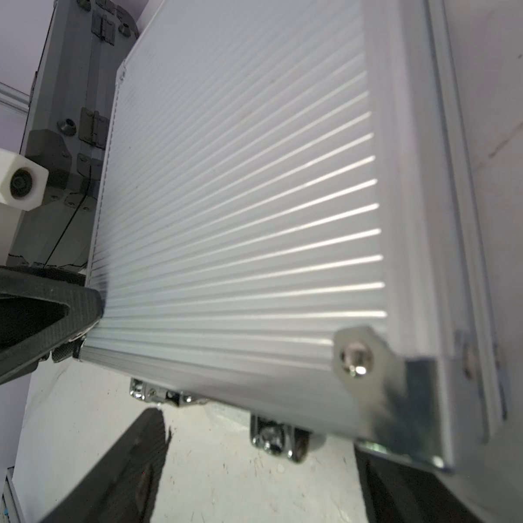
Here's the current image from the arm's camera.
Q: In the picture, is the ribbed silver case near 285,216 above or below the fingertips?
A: Above.
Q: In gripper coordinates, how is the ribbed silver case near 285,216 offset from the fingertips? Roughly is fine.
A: 7 millimeters to the right, then 62 millimeters up, then 12 millimeters forward.
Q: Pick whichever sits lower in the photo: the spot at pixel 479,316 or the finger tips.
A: The finger tips.
